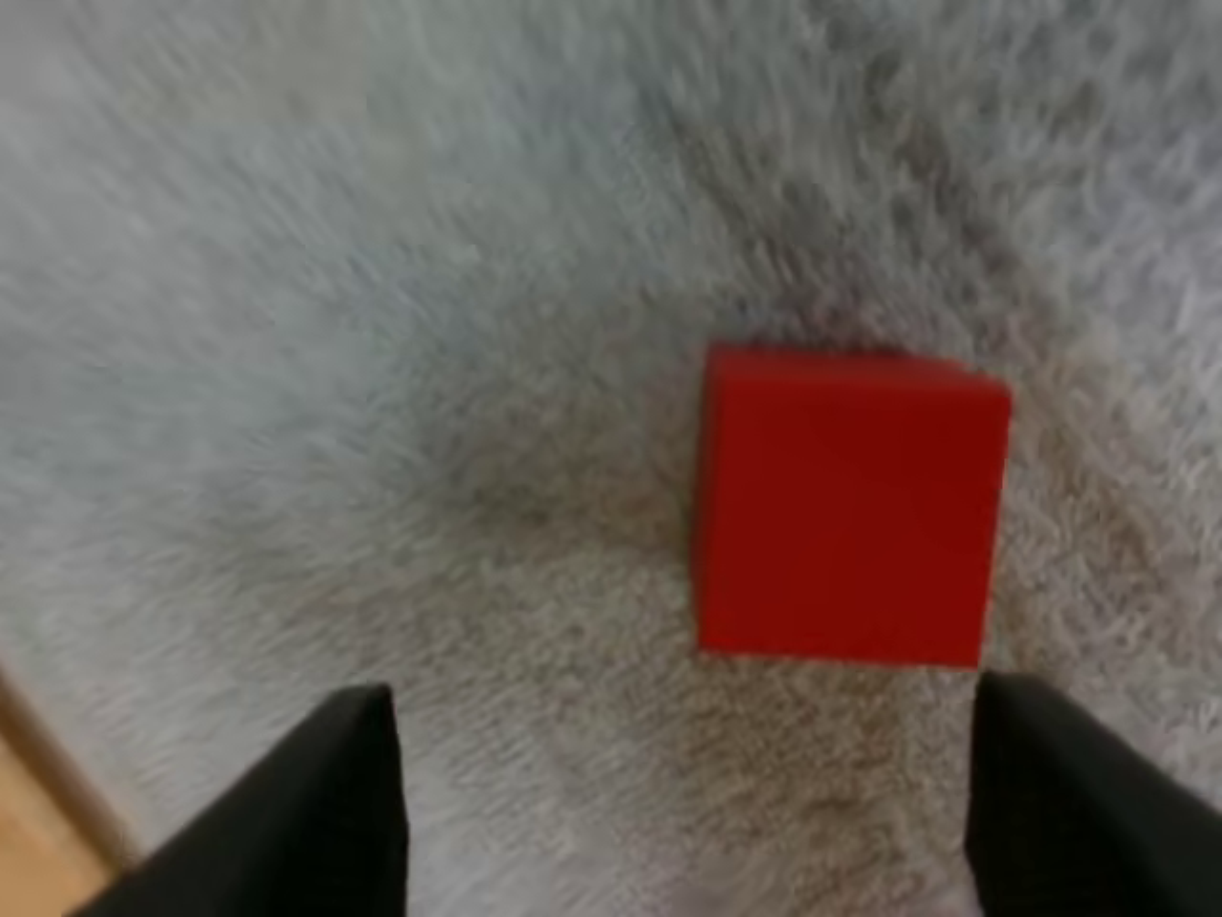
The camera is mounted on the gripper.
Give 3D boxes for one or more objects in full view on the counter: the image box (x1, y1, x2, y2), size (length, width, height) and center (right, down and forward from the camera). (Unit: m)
red cube: [693, 346, 1010, 667]; [0.039, 0.039, 0.035]; [0.032, 0.004, 0.170] m

